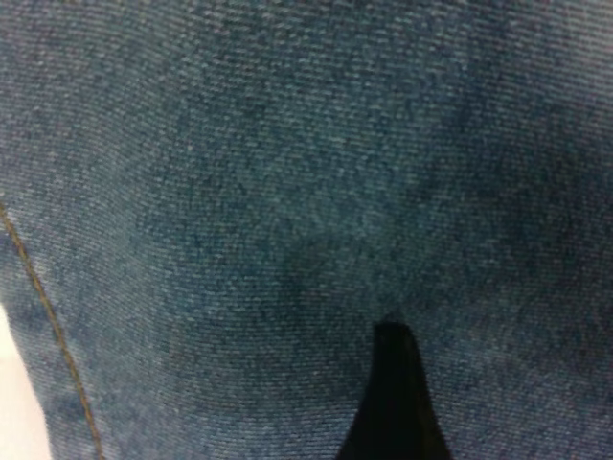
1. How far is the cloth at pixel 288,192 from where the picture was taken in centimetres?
11.6
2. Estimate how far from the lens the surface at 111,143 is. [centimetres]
11.9
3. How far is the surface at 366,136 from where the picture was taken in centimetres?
11.2
